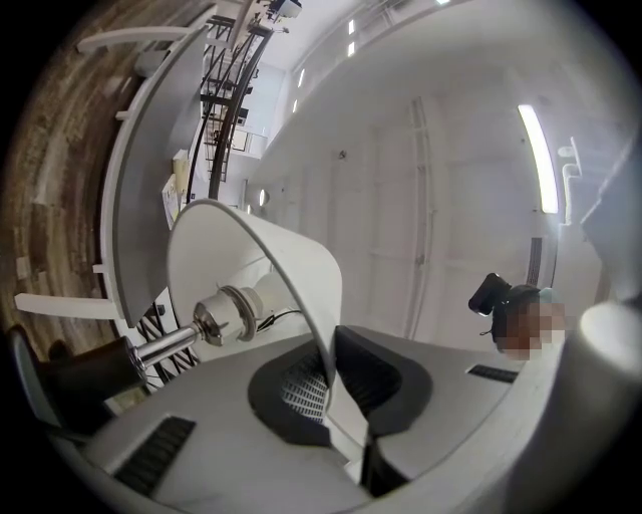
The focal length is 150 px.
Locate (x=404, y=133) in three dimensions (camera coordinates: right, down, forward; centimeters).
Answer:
(126.5, -194.4, 185.1)

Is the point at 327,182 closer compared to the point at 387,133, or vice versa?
the point at 387,133

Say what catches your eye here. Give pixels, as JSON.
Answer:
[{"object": "shade", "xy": [272, 258]}]

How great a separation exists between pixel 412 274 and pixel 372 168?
1.905m

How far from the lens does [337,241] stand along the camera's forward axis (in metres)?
3.243

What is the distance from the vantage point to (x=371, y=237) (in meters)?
2.570

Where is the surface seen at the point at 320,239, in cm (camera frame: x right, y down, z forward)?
(-10.6, -38.9, 365.5)

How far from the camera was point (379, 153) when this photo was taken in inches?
88.29

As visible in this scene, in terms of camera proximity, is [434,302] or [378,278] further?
[378,278]

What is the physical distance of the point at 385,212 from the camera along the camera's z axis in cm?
231.5

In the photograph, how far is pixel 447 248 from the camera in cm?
165.3

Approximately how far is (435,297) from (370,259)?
121.5cm

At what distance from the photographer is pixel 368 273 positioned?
8.736 feet

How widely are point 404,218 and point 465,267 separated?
3.551 feet

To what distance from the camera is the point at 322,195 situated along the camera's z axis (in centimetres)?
343.8

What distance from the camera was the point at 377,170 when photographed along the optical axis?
2.325 m

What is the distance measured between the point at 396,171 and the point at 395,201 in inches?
19.37

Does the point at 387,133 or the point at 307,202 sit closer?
the point at 387,133
